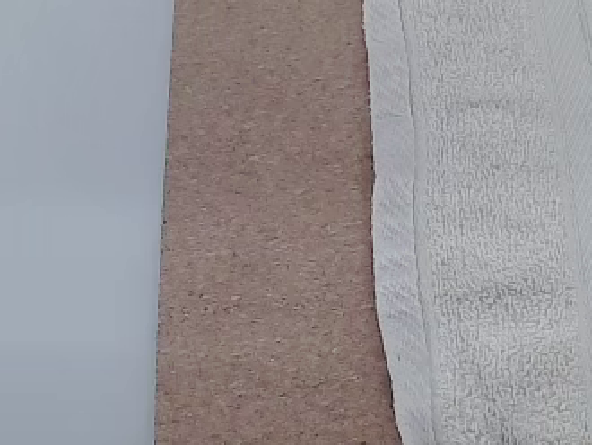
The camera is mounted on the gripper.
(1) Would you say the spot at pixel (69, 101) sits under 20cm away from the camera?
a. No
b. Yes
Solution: a
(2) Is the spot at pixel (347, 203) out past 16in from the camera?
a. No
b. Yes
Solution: a
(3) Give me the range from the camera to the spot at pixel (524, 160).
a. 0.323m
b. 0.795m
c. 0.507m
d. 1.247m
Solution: a
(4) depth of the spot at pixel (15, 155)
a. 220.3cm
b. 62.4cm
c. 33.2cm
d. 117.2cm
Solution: c
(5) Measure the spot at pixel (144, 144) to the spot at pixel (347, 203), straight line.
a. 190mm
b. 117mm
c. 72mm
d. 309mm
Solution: c
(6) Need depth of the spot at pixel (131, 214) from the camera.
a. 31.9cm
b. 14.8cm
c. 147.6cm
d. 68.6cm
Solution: a
